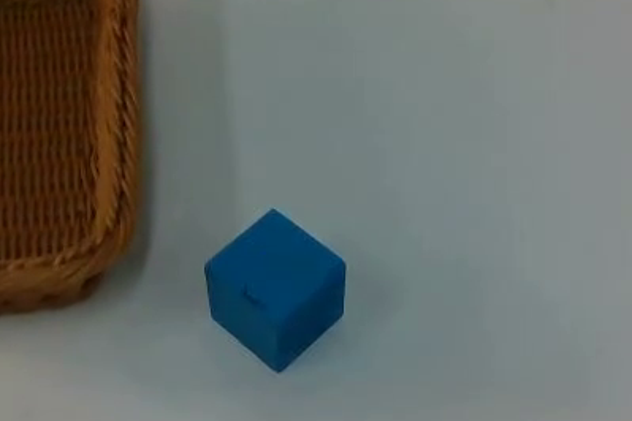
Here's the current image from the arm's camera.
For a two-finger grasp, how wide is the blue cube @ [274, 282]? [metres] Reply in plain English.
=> Best guess: 0.067 meters.
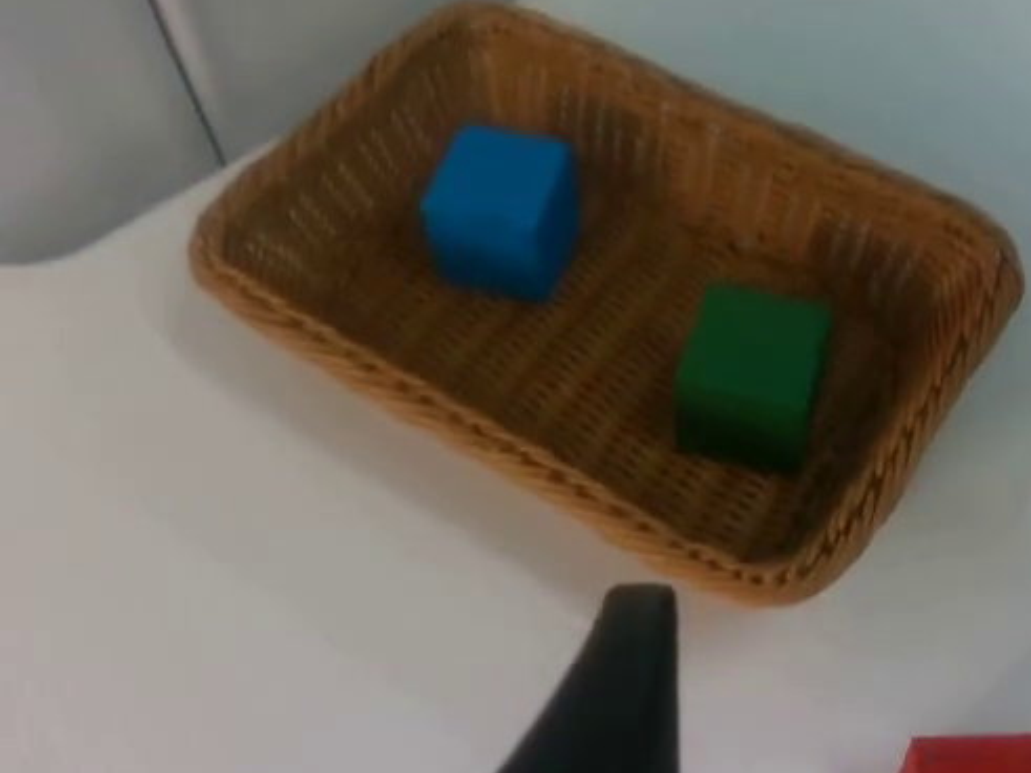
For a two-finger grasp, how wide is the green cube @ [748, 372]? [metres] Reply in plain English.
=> Best guess: 0.051 meters.
